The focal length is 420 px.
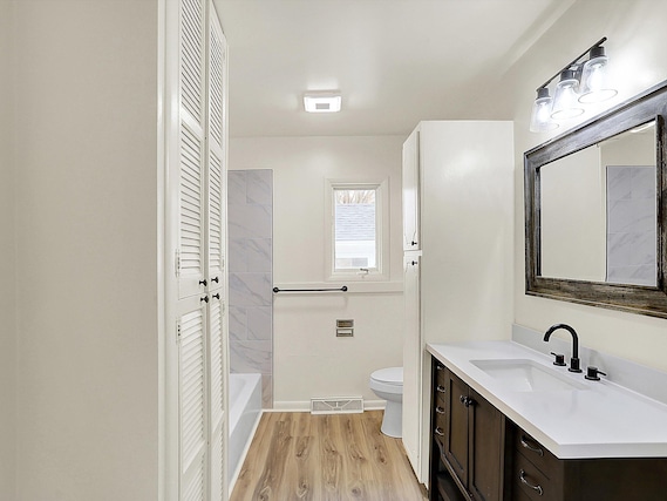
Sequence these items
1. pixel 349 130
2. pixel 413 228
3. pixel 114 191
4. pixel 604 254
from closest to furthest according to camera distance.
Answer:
pixel 114 191, pixel 604 254, pixel 413 228, pixel 349 130

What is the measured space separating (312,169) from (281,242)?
70 cm

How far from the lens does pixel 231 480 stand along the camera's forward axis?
7.85 ft

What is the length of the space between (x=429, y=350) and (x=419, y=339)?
11cm

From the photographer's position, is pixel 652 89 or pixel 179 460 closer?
pixel 179 460

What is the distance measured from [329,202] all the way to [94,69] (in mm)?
2730

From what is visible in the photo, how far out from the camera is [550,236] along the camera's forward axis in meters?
2.06

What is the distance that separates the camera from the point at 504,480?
56.2 inches

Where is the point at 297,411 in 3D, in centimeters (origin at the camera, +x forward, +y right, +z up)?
(365, -32, -141)

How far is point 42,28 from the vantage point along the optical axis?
103 cm

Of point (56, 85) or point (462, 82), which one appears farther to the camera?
point (462, 82)

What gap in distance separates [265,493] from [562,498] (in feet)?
5.75

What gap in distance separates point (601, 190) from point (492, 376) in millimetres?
933

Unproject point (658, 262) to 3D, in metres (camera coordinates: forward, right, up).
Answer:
(1.40, 1.06, -0.04)

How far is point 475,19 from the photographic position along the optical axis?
1928 millimetres

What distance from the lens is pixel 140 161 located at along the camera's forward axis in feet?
3.39

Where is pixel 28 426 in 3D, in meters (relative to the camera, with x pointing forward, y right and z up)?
(1.03, -0.78, -0.45)

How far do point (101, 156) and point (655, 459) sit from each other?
1.63 metres

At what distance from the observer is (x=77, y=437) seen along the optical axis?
3.40 ft

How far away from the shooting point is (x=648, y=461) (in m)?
1.12

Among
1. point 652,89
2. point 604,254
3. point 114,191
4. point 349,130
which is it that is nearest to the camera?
point 114,191

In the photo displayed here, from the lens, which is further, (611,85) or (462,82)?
(462,82)

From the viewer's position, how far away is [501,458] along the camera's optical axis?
145 cm
